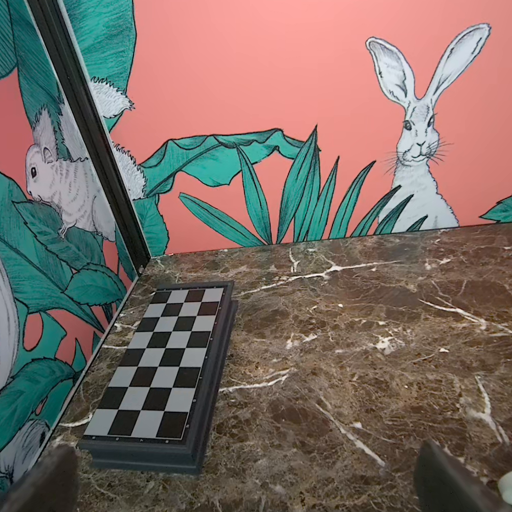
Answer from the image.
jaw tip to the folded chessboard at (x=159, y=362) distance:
13.7 inches
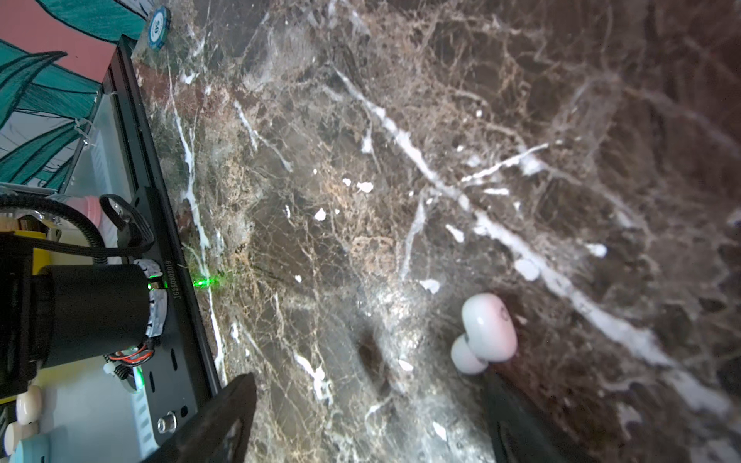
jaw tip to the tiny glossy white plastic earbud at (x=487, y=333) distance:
1.9 inches
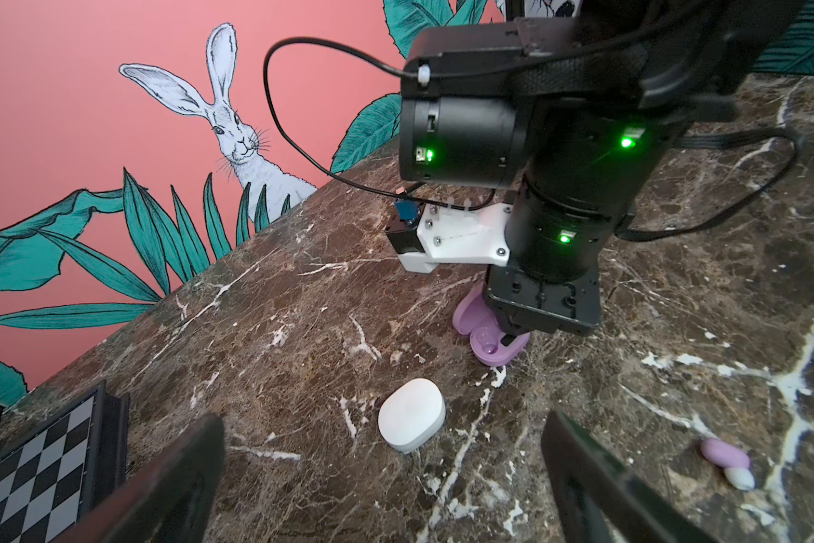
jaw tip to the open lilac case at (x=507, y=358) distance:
8.9 inches
